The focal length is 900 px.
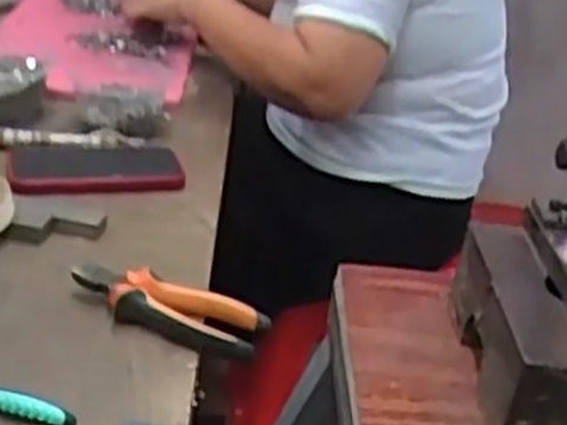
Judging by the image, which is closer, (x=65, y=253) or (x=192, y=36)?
(x=65, y=253)

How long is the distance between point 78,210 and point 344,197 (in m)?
0.633

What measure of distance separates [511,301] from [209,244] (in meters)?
0.266

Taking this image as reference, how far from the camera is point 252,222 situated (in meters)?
1.292

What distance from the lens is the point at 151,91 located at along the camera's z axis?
1049mm

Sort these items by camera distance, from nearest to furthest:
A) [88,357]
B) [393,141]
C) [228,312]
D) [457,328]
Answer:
[88,357]
[228,312]
[457,328]
[393,141]

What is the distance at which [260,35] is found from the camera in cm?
120.5

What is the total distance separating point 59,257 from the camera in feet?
2.388

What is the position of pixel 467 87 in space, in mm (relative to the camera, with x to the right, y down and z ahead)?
(235, -159, 1236)

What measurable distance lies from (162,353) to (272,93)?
64.9 cm

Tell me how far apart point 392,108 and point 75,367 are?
72.3 cm

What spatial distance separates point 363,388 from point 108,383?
20.5 centimetres

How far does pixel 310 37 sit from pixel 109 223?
0.510 metres

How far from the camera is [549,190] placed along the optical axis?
2.427m

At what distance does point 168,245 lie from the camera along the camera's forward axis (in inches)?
31.66

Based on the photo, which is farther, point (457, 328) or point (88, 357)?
point (457, 328)

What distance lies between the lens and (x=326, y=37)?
1.184 metres

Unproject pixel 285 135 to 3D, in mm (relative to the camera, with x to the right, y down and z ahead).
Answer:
(1, -109, 1323)

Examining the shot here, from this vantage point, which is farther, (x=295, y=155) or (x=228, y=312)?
(x=295, y=155)

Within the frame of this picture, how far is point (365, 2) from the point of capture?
115.0 cm

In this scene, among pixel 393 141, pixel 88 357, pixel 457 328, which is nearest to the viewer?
pixel 88 357

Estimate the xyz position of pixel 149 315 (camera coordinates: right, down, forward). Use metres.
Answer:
(-0.097, 0.074, 0.643)

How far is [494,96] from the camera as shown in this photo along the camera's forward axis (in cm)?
125.4
